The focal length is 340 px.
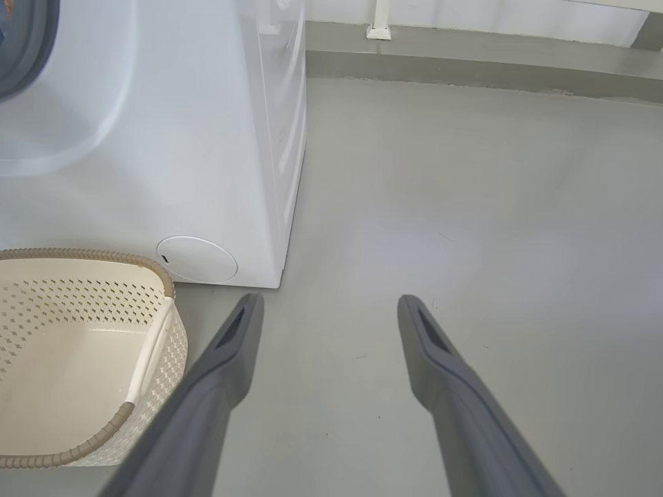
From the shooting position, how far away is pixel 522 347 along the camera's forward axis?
1.431ft

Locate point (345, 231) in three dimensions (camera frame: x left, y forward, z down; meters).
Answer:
(-0.024, 0.549, -0.027)

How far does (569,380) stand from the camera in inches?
16.16

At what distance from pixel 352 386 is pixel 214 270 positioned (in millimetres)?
226

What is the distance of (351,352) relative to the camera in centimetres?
42.5

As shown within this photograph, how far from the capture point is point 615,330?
45.4 centimetres

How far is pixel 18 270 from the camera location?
1.205 feet

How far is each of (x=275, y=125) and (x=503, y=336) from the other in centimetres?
38.3

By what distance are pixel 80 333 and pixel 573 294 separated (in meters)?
0.69

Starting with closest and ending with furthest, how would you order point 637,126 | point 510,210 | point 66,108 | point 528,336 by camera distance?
point 66,108, point 528,336, point 510,210, point 637,126

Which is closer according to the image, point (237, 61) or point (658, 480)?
point (237, 61)

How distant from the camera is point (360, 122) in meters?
0.74

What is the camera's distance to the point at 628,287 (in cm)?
49.8

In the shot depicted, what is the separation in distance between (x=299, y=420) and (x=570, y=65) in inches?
38.90

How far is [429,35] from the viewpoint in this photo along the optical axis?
87.7cm

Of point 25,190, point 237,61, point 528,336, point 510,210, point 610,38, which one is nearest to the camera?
point 237,61

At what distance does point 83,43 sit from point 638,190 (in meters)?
0.86

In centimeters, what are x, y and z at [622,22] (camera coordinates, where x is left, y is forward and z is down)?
(-77.8, 87.9, -60.5)

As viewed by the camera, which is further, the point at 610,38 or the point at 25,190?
the point at 610,38

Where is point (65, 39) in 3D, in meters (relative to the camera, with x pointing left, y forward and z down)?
(0.203, 0.242, -0.161)

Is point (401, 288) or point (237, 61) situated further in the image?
point (401, 288)

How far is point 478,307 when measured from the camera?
1.544ft

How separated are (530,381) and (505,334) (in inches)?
2.42
